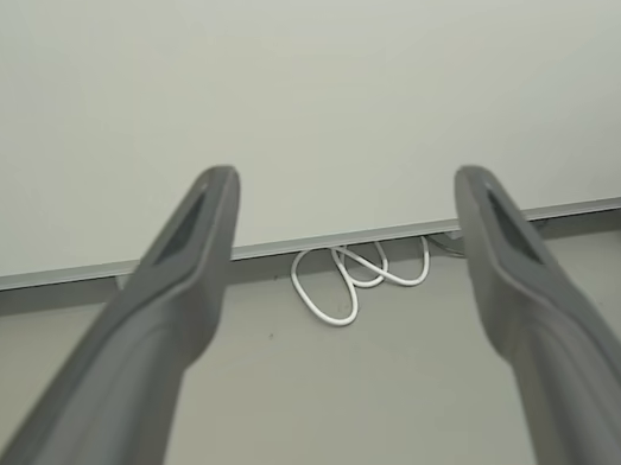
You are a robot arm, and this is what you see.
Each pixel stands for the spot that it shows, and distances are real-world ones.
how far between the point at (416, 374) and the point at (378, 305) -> Measured point to point, the point at (416, 374) and the point at (378, 305) are 117 mm apart.
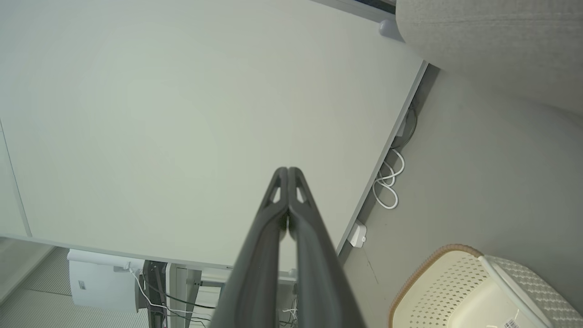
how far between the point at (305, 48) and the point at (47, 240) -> Measured point to point, the point at (305, 48) and the point at (47, 240) are 1111 mm apart.
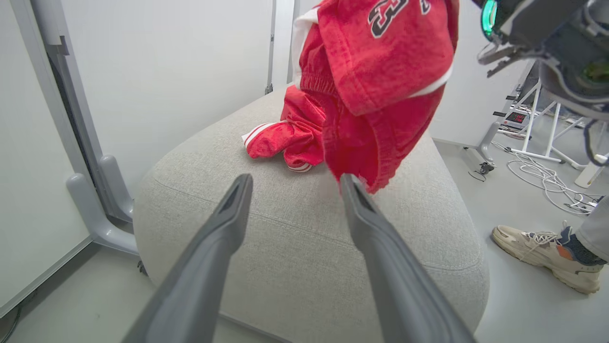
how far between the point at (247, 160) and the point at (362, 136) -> Measured point to point, the point at (247, 160) and the point at (362, 136) are 222 mm apart.
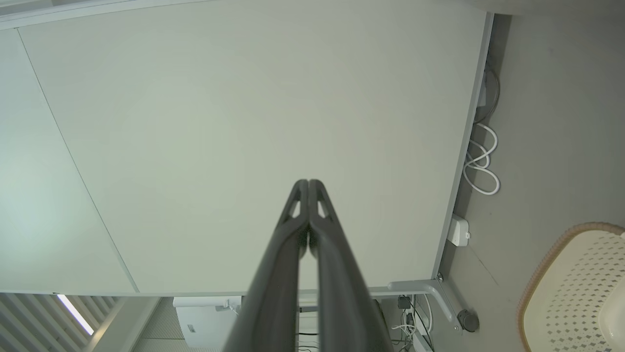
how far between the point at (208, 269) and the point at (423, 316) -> Measured point to point, the point at (208, 269) and the point at (423, 316) are 1064 mm apart.
